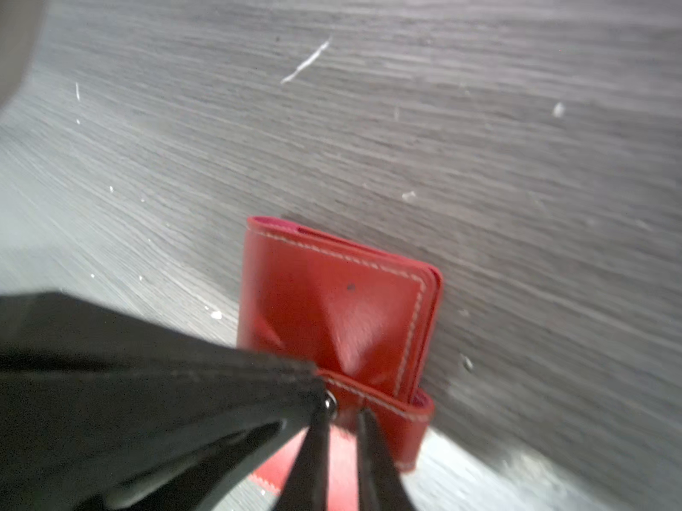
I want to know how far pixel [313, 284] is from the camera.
9.2 centimetres.
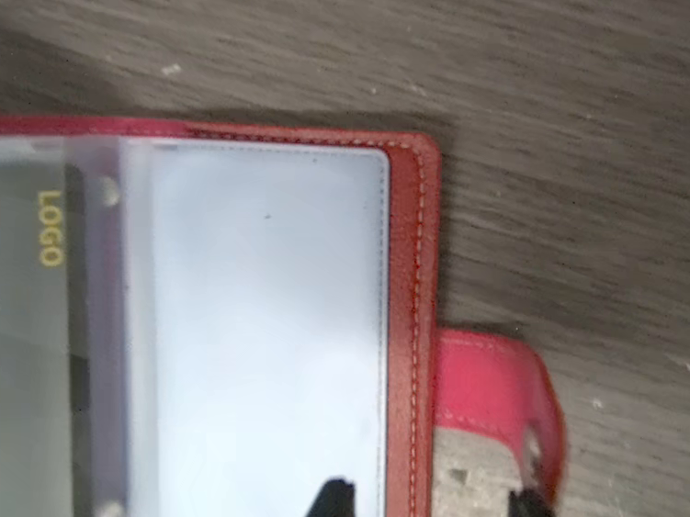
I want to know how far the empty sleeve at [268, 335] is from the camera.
14.4 centimetres.
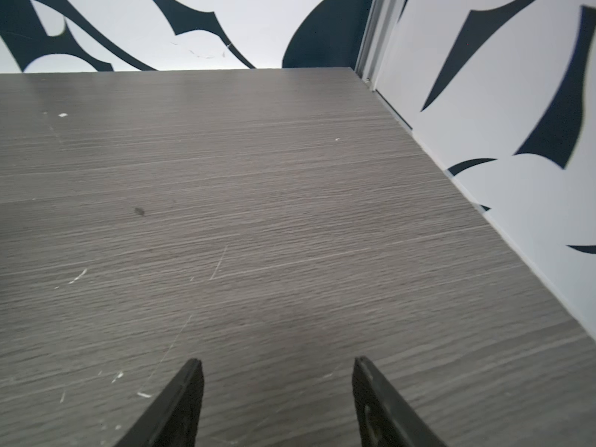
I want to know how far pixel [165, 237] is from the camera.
18.9 centimetres.
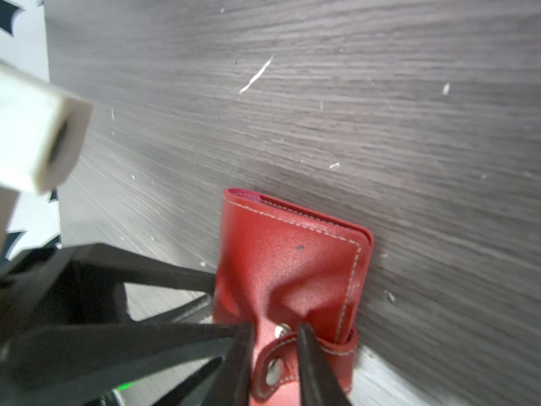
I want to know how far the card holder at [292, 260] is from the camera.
8.9 centimetres.
